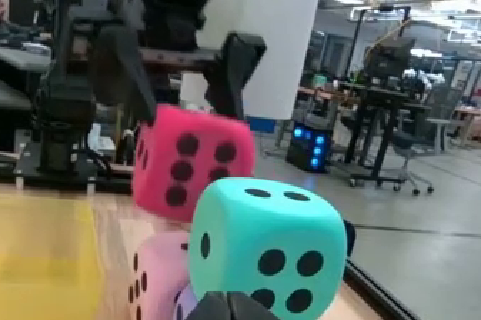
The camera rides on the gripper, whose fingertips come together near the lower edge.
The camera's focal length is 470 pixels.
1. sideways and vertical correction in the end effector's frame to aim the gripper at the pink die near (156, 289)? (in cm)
Left 3.2 centimeters, down 11.6 centimeters
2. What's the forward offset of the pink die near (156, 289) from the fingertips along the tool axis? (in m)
0.228 meters
